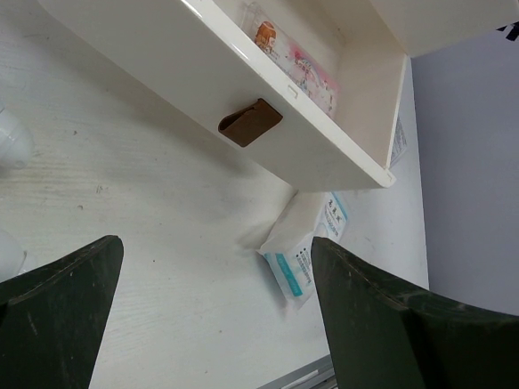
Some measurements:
### Does reaching the brown handle mean moving the hand left or right?
right

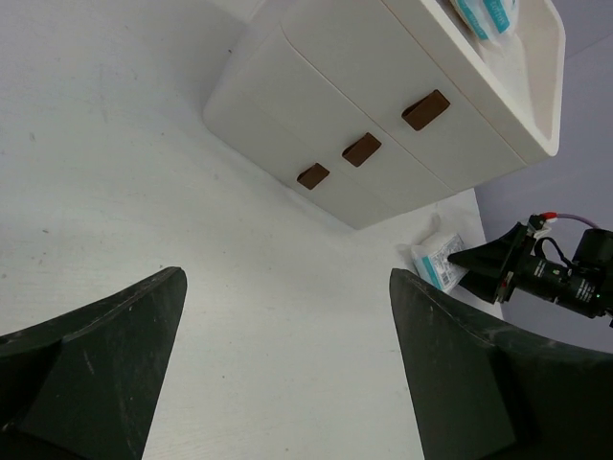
### Does reaching the small brown handle seen at (424, 110) mean moving the hand left or right?
right

